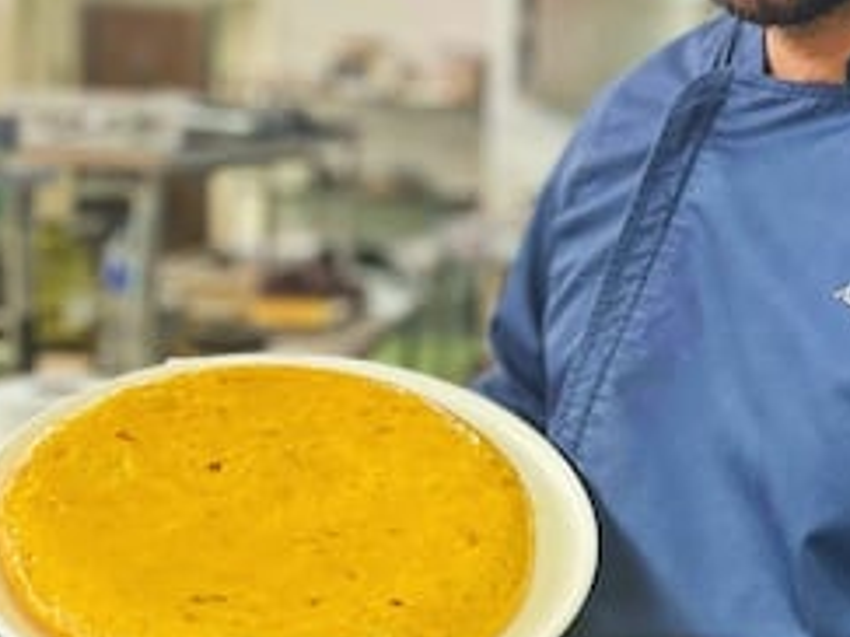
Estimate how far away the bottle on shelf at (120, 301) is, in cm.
253.9
